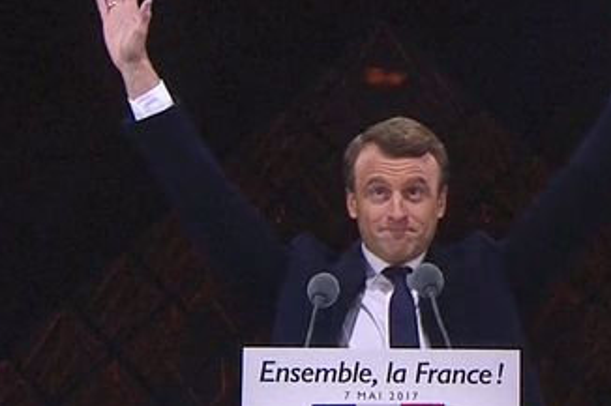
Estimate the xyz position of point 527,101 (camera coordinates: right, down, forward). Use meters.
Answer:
(0.55, -0.25, 8.07)

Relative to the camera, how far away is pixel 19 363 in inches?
305

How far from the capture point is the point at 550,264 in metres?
5.89

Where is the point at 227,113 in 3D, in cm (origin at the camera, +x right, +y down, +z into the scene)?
(-19, -22, 807)

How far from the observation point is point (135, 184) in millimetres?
7913

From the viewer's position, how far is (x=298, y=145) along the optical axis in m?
8.12

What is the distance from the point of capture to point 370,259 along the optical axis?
5.70 metres

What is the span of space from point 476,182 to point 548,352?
48 centimetres

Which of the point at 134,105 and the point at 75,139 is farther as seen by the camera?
the point at 75,139

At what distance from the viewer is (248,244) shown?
587cm

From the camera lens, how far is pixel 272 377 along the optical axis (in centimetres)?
442

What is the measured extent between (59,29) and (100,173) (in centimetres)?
38

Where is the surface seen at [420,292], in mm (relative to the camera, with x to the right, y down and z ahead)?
(182, 142, 5152)

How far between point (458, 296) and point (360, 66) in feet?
8.52

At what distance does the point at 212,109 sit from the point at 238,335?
59 centimetres

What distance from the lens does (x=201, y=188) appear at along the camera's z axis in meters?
5.86

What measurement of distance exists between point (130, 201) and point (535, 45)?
107 cm

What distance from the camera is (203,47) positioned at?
8033 millimetres

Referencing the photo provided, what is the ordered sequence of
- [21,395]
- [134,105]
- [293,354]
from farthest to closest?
1. [21,395]
2. [134,105]
3. [293,354]

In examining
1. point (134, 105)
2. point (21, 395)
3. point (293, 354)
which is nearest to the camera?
point (293, 354)

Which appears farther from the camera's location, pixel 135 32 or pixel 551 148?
pixel 551 148

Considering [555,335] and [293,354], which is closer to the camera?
[293,354]

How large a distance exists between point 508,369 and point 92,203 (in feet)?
11.5
